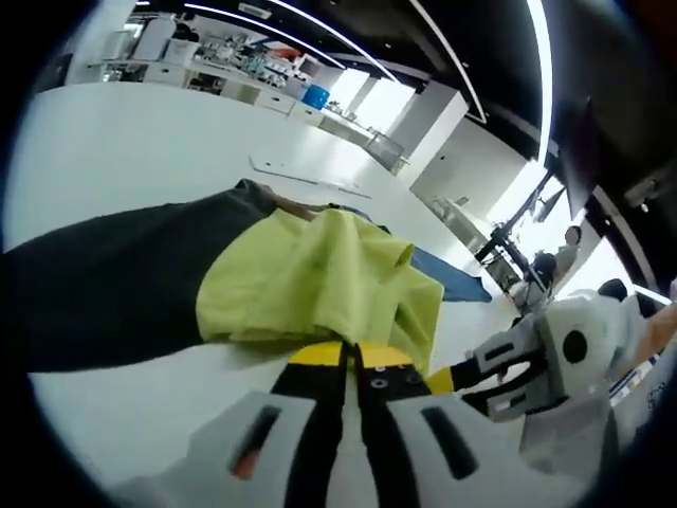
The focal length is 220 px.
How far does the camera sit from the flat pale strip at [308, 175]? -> 0.40 m
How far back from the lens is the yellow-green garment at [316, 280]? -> 0.15 m
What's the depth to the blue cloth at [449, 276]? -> 0.42 m
